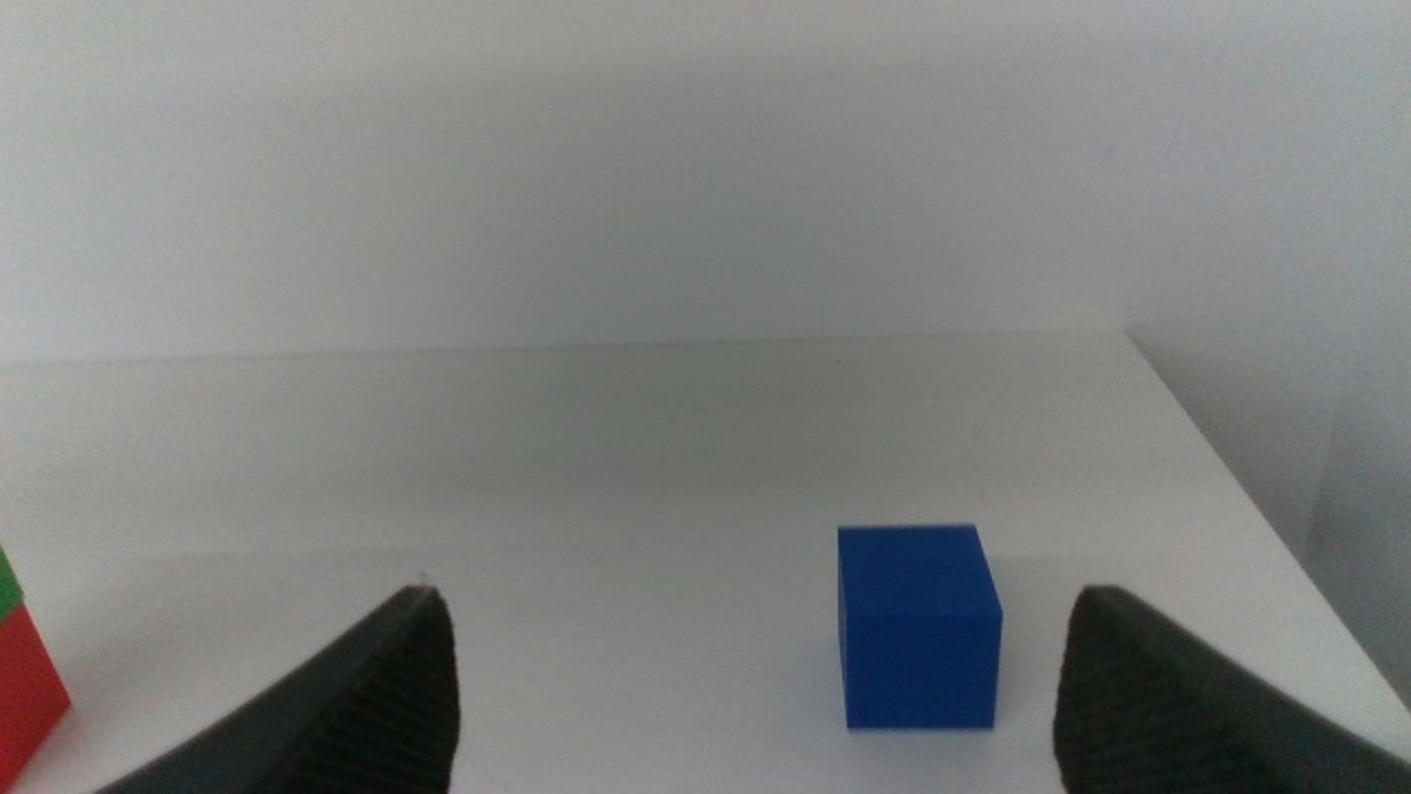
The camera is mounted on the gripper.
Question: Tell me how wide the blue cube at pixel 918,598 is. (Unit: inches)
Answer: 2.0

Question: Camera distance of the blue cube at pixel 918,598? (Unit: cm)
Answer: 32.7

